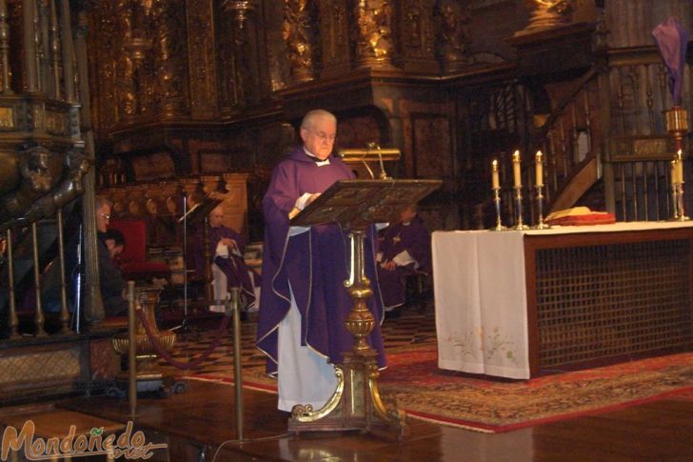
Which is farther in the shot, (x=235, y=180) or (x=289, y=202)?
(x=235, y=180)

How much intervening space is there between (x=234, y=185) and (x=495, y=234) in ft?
29.6

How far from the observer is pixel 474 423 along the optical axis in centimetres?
636

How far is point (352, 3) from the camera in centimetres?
1489

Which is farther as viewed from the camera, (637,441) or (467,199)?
(467,199)

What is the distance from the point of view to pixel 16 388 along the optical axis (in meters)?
7.82

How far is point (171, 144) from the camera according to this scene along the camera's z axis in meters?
19.0

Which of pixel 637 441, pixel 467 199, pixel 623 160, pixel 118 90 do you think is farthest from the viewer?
pixel 118 90

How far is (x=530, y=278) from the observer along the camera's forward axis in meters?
7.96

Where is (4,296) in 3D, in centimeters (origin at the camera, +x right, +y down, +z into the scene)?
(-254, 49, 857)

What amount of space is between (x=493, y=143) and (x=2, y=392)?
8901 mm

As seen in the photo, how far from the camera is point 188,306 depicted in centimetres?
1271

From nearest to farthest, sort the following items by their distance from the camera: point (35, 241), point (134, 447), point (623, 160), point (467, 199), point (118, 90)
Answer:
point (134, 447) < point (35, 241) < point (623, 160) < point (467, 199) < point (118, 90)

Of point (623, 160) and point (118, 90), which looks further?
point (118, 90)

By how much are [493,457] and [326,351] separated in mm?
1383

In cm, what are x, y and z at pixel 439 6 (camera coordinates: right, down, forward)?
(124, -301, 1545)

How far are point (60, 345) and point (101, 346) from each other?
0.31 metres

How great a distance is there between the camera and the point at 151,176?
66.5 feet

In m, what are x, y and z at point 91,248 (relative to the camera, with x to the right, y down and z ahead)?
(-1.88, 0.13, 8.51)

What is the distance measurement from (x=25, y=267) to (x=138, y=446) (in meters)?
2.31

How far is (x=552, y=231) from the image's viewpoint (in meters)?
8.07

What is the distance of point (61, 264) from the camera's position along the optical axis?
8.13m

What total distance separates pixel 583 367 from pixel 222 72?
12.0m
